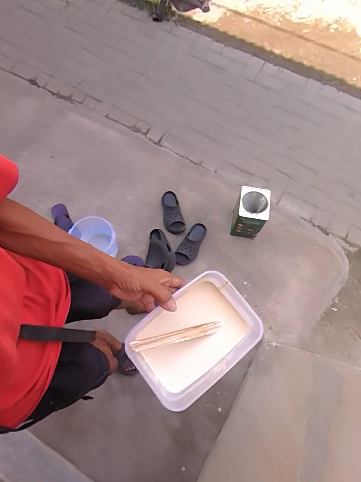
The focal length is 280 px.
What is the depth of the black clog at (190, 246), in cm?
144.5
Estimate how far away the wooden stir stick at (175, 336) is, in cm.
45.4
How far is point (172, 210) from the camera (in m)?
1.462
